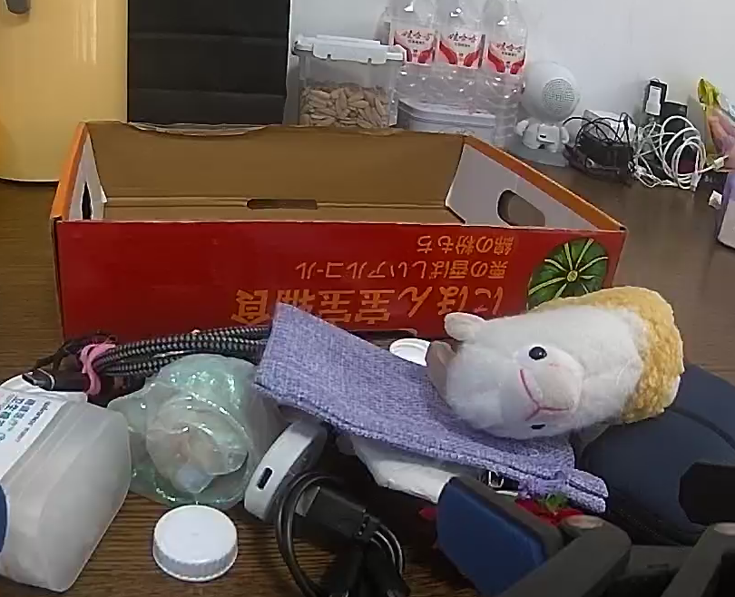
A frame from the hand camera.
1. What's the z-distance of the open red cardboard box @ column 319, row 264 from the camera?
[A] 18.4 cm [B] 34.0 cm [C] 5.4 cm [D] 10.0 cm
B
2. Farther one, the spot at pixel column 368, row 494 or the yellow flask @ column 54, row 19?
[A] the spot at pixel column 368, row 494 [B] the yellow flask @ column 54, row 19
B
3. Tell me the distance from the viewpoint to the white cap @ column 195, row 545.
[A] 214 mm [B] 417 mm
A
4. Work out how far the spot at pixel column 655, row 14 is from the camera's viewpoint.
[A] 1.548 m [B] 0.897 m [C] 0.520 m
B
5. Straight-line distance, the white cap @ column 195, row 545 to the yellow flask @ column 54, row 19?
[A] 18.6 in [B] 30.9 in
A
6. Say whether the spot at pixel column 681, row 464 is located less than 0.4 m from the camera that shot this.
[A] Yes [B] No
A
